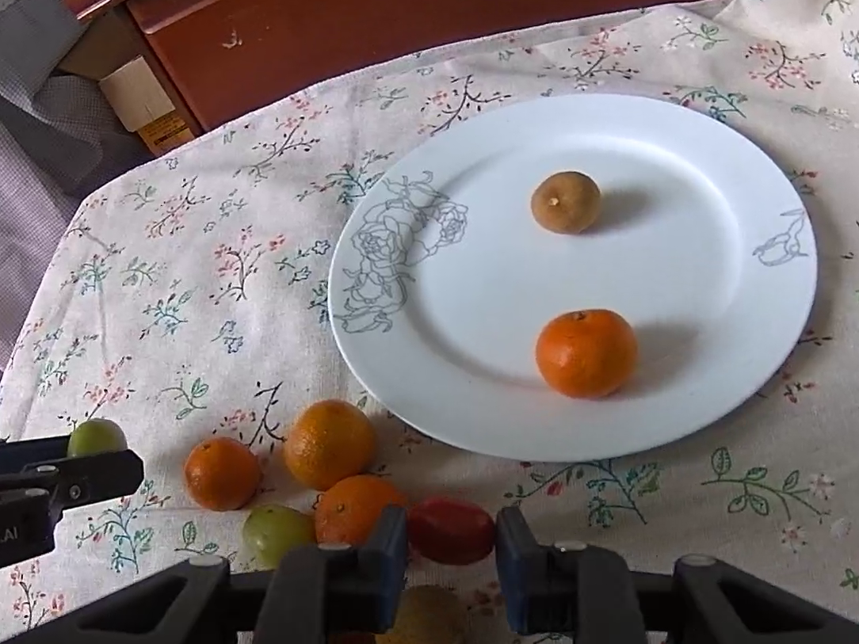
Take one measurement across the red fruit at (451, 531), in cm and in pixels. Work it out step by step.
True span ≈ 1.6 cm
Endpoints: (451, 498), (451, 565)
Span in the image = 565 - 498 = 67 px
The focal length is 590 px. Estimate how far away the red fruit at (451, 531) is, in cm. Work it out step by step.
Depth = focal length × true span / span in the image = 590 × 1.6 / 67 = 14.1 cm
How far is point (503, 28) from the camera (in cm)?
34.0
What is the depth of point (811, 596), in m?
0.146
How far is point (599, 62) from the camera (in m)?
0.316
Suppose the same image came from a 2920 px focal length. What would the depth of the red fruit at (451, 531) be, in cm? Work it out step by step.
Depth = focal length × true span / span in the image = 2920 × 1.6 / 67 = 69.7 cm
